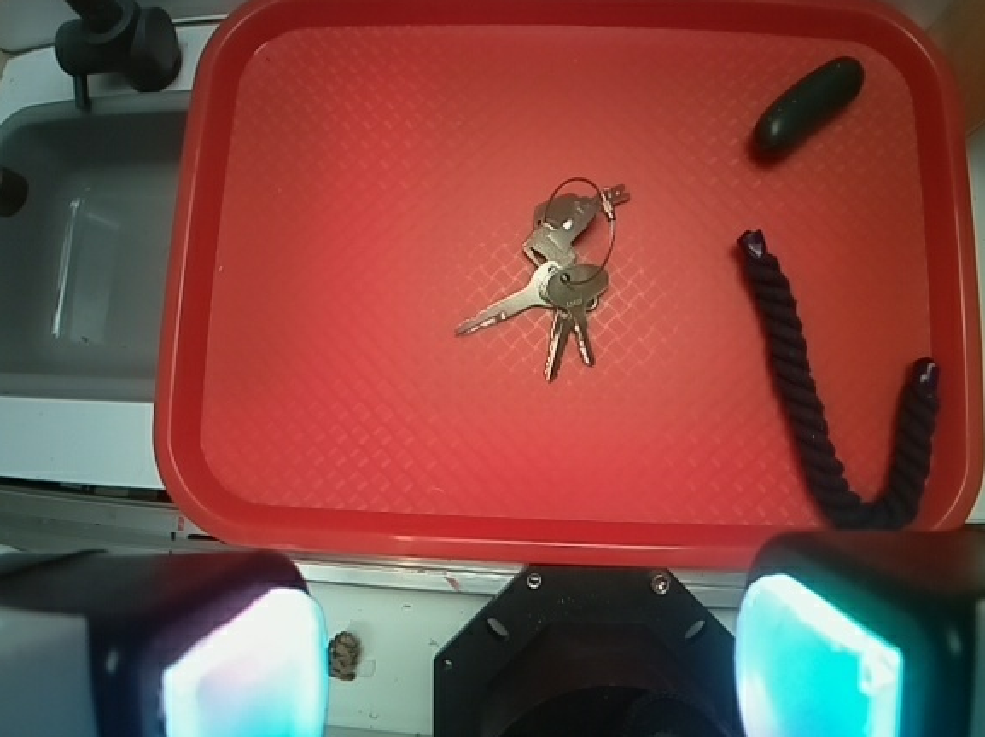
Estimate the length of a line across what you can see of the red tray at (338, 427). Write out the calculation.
Real size ≈ 41.9 cm
Edge pixels: (171, 259), (974, 286)
Size in pixels = sqrt((974 - 171)^2 + (286 - 259)^2) = 803 px
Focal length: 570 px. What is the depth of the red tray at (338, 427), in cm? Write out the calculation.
Distance from the camera = focal length * real size / size in pixels = 570 * 41.9 / 803 = 29.7 cm
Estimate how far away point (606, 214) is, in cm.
29.5
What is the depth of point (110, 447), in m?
0.290
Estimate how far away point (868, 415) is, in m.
0.284
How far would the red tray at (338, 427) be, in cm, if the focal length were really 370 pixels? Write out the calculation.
Distance from the camera = focal length * real size / size in pixels = 370 * 41.9 / 803 = 19.3 cm
